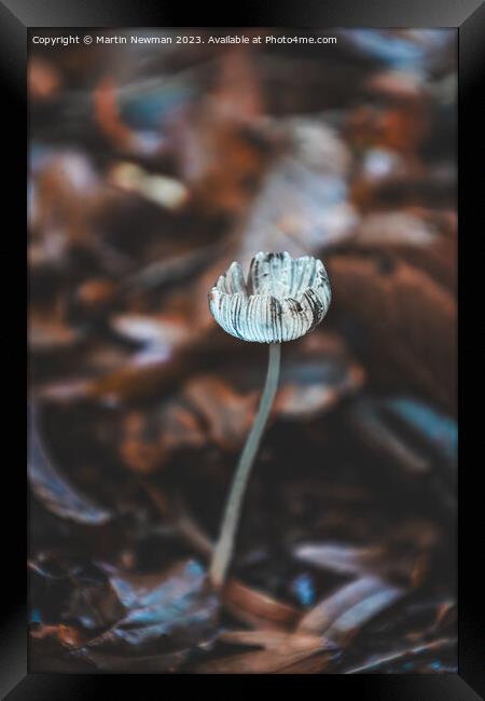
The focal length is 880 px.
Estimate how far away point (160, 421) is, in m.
0.184
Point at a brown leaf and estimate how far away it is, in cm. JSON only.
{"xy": [401, 319], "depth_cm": 18.3}
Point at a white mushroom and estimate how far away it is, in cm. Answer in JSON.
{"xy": [264, 320], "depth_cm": 16.4}
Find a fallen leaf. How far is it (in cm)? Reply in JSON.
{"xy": [59, 486], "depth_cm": 18.4}
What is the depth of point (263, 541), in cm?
18.4
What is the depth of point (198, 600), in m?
0.184
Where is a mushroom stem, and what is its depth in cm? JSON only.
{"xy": [244, 472], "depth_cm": 18.3}
